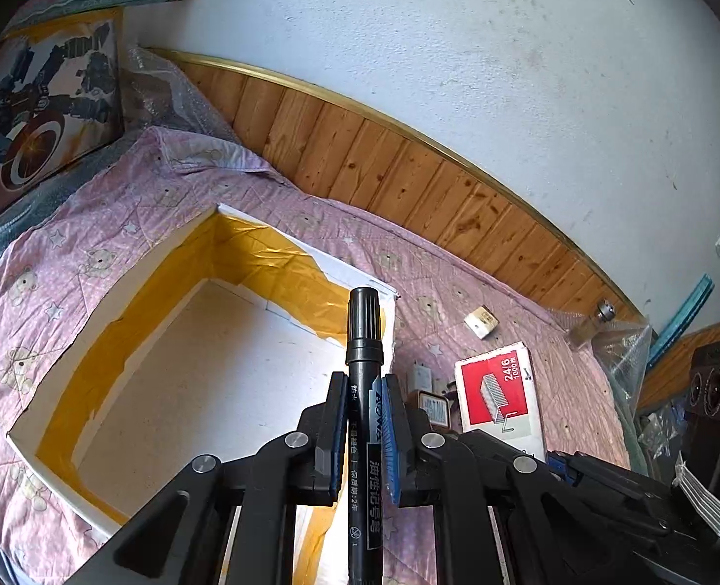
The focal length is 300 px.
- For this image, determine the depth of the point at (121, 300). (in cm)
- The depth is 19.2 cm.
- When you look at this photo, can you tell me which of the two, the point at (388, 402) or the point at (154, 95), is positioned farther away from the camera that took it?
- The point at (154, 95) is further away.
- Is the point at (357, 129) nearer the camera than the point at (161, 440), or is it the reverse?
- That's the point at (161, 440).
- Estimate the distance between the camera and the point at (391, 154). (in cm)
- It's 58.8 cm away.
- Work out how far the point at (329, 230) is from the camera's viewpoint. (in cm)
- 57.8 cm.
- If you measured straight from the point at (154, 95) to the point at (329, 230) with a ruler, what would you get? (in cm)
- Around 52.1 cm.
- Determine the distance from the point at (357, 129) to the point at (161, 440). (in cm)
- Just about 61.4 cm.
